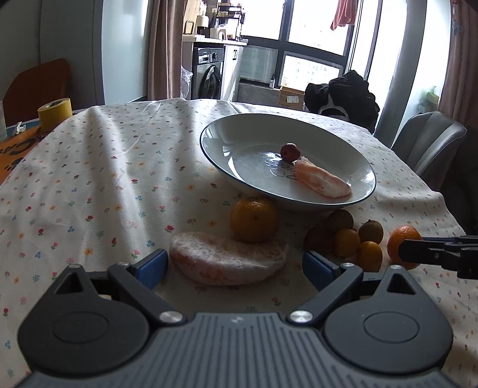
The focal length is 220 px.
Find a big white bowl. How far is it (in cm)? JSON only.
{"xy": [243, 146], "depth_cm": 28.1}
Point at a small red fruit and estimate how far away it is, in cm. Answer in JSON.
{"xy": [289, 151], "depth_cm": 26.2}
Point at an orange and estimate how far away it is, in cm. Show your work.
Pixel: (254, 217)
Edge pixels: (229, 220), (278, 220)
Apparent size = 278 - 229 = 49 px
Actual size ~ 3.7 cm
Distance = focal length * actual size / apparent size = 220 * 3.7 / 49 = 16.6 cm
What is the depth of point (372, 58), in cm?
132.2
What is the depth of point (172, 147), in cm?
28.1
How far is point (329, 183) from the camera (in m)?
0.22
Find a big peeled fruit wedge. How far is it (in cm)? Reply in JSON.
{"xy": [209, 259], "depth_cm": 13.6}
